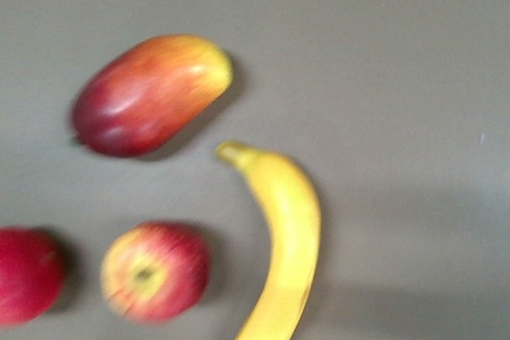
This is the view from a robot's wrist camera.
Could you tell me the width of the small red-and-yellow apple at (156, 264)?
72 millimetres

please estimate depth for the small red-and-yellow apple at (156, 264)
282 millimetres

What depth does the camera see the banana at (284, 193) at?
299 millimetres

